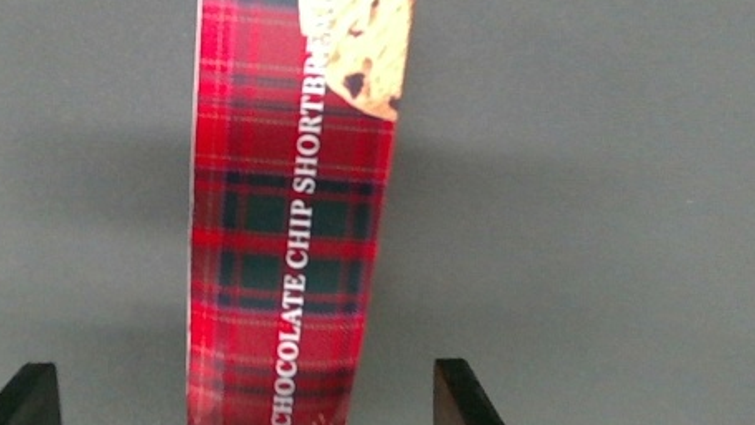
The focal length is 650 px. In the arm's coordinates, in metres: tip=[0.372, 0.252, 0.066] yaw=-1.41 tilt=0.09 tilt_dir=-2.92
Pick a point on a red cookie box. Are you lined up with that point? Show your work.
Red cookie box: pixel (294, 266)
Going straight down, the gripper lands at: (240, 362)
Offset right in the image ≈ 0.014 m
Offset up in the image ≈ 0.033 m
Image right, in the arm's axes = (cos(yaw), sin(yaw)) = (cos(-1.41), sin(-1.41)) = (0.160, -0.987)
Image up, in the arm's axes = (-sin(yaw), cos(yaw)) = (0.987, 0.160)
Move = offset right × image right + offset up × image up = 0.014 × (0.160, -0.987) + 0.033 × (0.987, 0.160) = (0.035, -0.009) m
Goal = tip + move = (0.372, 0.252) + (0.035, -0.009) = (0.407, 0.243) m
Length of the move = √(0.035² + (-0.009)²) = 0.036 m
Lined up (within 0.02 m)? 0.036 ≥ 0.02, so no
